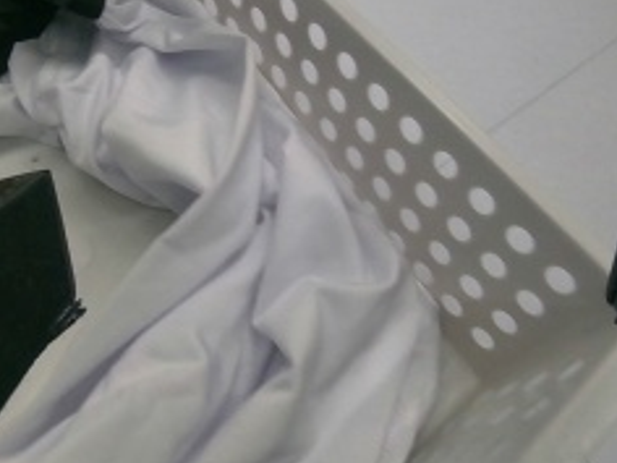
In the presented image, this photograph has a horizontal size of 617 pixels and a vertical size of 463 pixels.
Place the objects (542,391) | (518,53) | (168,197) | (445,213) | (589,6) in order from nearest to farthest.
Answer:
(542,391), (445,213), (168,197), (518,53), (589,6)

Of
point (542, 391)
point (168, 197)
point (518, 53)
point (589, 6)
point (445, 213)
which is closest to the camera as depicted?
point (542, 391)

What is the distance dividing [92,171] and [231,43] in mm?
69

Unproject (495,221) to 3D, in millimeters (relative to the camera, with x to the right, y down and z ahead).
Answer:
(53, -3, 162)

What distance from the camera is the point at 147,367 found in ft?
0.512

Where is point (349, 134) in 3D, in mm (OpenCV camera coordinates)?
(14, -33, 198)

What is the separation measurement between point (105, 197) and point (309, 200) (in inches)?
3.70

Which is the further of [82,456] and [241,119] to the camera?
[241,119]

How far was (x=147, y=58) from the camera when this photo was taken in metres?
0.208

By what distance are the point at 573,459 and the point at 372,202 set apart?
111 mm

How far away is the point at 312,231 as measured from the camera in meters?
0.177

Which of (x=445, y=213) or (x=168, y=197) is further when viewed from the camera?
(x=168, y=197)

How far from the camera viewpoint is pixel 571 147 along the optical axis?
271mm

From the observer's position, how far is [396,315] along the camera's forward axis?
181 mm

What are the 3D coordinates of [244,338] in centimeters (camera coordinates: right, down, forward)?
(-1.9, 3.2, 16.8)

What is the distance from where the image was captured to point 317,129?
0.213 metres

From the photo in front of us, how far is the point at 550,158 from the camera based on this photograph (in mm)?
267

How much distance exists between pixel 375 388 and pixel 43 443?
0.318 ft

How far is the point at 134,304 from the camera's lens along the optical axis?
0.162m

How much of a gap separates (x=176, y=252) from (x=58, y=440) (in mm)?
60

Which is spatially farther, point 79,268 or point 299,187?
point 79,268

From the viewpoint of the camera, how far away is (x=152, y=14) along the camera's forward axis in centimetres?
21.7
